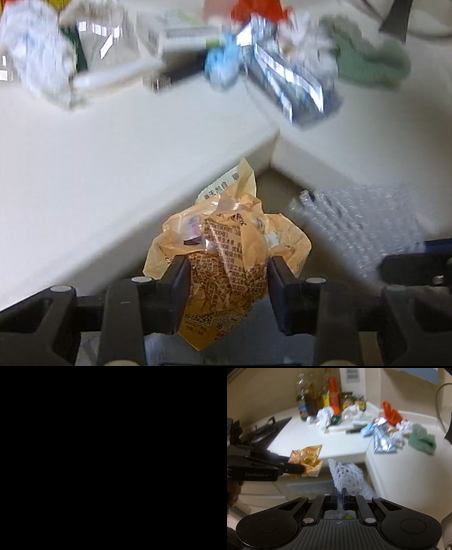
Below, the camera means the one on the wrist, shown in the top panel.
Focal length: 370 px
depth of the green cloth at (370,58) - 40 cm
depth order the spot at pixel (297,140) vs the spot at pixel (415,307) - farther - the spot at pixel (297,140)
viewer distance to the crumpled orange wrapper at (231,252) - 14 cm
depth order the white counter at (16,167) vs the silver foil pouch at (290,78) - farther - the silver foil pouch
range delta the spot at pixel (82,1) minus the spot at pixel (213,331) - 26 cm
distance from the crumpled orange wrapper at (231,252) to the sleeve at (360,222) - 9 cm
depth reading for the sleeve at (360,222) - 20 cm
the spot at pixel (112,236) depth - 21 cm
